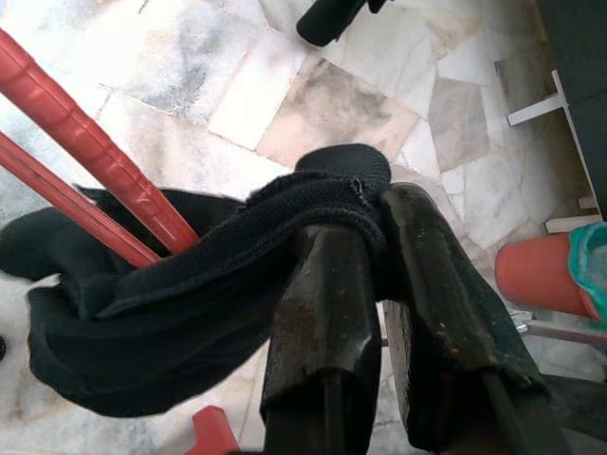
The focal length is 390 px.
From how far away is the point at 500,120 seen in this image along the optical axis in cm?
123.7

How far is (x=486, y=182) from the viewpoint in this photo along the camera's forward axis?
1169mm

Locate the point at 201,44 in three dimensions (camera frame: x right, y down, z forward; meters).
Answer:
(-0.217, -0.380, 0.806)

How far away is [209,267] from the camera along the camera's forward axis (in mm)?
110

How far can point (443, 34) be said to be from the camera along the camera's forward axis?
45.57 inches

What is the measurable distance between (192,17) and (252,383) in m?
0.774

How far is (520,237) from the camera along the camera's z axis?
3.974 feet

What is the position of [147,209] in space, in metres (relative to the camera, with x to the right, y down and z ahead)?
(-0.051, -0.005, 0.125)

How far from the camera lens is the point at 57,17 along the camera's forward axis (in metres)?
0.695

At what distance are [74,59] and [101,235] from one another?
72.8cm

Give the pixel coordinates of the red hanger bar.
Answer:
(86,153)

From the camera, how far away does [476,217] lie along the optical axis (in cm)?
113.1

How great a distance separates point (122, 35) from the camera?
2.427ft

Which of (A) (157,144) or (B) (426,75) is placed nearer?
(A) (157,144)

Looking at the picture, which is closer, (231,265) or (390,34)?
(231,265)

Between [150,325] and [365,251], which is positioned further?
[150,325]

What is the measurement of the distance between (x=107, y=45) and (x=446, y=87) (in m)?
0.896

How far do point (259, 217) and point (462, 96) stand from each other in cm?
123.9
